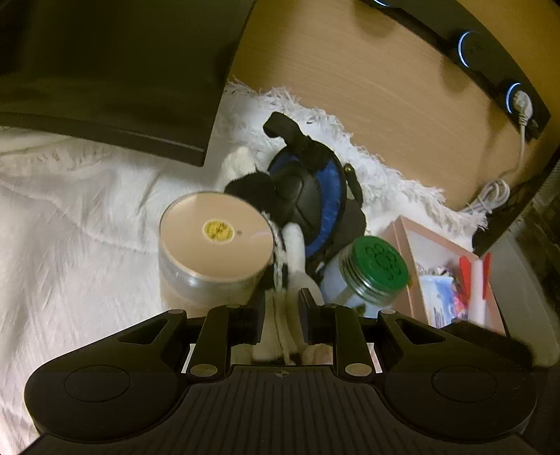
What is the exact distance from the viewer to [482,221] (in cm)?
40.2

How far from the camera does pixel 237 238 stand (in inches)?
6.10

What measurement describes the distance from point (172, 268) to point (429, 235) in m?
0.352

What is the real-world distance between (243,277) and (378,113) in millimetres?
314

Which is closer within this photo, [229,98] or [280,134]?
[280,134]

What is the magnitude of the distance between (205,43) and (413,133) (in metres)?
0.321

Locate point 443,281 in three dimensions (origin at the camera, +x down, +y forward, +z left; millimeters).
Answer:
(62, 318, -227)

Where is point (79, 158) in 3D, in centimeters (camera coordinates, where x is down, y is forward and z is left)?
(-9.2, 22.4, 23.5)

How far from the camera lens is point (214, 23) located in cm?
14.5

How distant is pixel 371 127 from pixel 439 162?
0.146m

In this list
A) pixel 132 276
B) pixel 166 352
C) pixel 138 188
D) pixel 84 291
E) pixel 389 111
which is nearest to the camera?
pixel 166 352

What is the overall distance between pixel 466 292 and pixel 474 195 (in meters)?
0.222

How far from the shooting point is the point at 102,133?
0.187 metres

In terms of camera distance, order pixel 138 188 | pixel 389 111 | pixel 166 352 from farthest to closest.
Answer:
pixel 389 111 > pixel 138 188 > pixel 166 352

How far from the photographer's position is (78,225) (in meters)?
0.199

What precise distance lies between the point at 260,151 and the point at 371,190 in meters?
0.163

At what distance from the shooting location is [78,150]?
22.2 cm

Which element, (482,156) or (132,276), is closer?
(132,276)

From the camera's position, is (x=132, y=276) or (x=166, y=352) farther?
(x=132, y=276)

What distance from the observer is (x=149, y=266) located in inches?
8.72

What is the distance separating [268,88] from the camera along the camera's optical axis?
29.3 cm

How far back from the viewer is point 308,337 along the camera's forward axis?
99 mm

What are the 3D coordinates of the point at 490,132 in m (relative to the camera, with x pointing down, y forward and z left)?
(-0.183, 0.320, -0.360)
